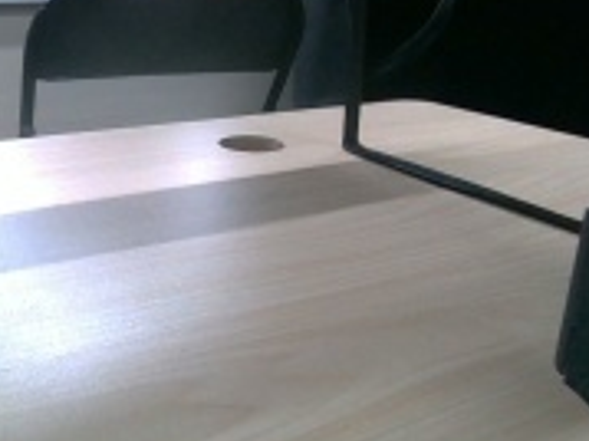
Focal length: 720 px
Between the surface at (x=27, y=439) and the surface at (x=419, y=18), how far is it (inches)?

~62.0 inches

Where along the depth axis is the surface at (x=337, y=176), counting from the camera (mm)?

~541 millimeters

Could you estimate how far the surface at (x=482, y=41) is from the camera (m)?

~1.583 meters

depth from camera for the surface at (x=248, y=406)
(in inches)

~10.2 inches

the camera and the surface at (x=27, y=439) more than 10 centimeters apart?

Yes

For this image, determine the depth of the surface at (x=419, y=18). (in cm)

~166.6 centimeters

